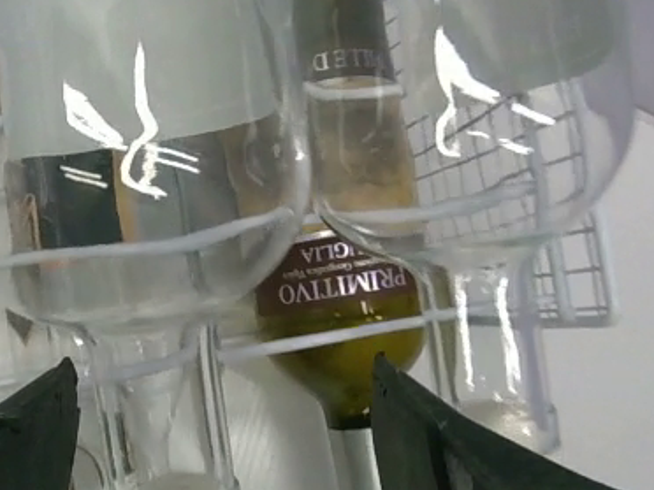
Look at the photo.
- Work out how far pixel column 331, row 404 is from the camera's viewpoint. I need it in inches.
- Depth: 11.3 in.
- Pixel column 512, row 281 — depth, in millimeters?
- Somewhere near 192 mm.
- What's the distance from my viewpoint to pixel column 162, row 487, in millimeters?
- Depth: 161 mm.
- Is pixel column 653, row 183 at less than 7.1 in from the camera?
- No
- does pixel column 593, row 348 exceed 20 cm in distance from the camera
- Yes
